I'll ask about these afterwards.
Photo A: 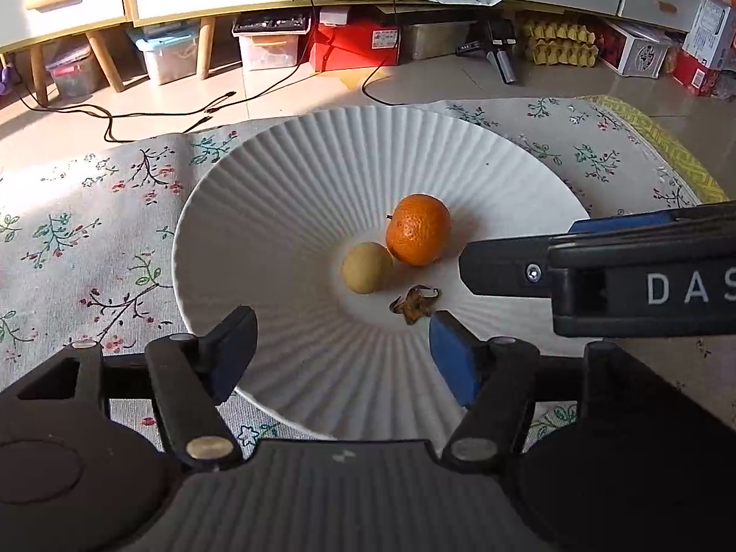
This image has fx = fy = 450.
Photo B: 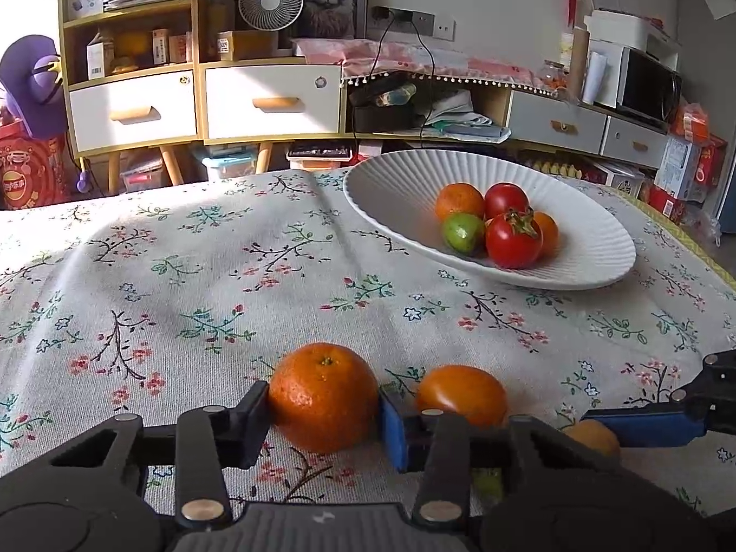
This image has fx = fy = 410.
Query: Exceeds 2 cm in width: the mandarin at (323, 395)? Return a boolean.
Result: True
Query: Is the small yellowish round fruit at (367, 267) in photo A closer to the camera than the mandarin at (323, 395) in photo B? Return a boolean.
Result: False
